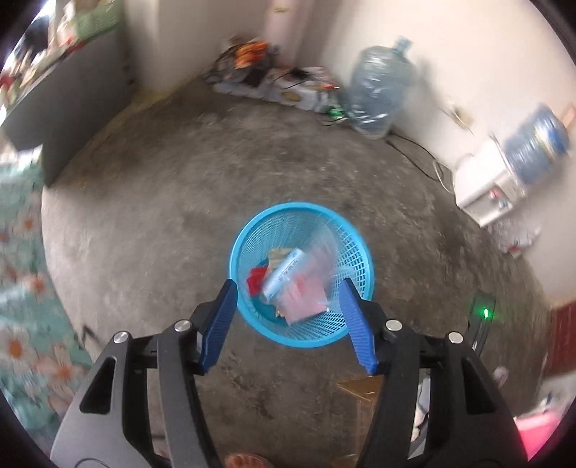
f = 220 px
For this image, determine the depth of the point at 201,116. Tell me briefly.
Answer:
Somewhere near 73.9 cm.
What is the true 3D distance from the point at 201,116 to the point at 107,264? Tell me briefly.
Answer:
Best guess: 63.0 cm.
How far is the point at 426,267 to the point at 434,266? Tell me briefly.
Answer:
I'd say 5.5 cm.
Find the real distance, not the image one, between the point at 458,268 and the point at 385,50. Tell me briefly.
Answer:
About 94.5 cm.
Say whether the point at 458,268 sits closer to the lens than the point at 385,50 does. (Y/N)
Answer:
N.
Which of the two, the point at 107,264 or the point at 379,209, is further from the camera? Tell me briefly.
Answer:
The point at 379,209 is more distant.
